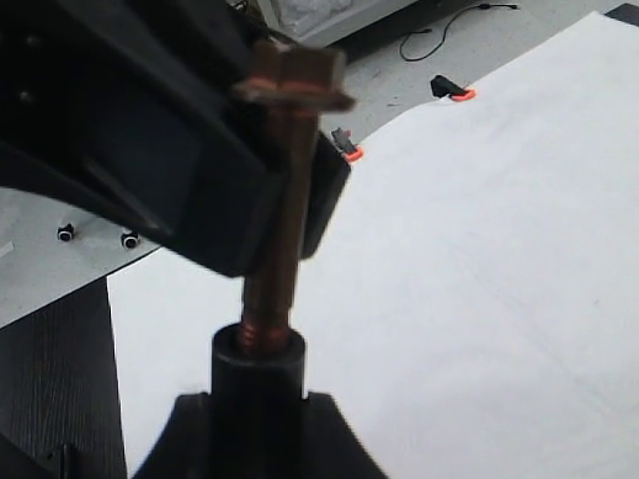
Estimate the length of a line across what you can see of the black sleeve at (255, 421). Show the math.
True size ≈ 1.6 cm
Opposite edges: (211, 418), (300, 425)
Apparent size = sqrt((300 - 211)^2 + (425 - 418)^2) = 89 px
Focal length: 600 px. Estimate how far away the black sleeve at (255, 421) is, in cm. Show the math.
Depth = focal length * true size / apparent size = 600 * 1.6 / 89 = 10.8 cm
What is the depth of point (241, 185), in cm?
9.9
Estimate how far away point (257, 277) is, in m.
0.103
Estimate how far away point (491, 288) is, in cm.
44.4
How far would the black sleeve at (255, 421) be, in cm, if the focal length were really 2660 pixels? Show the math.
Depth = focal length * true size / apparent size = 2660 * 1.6 / 89 = 47.8 cm
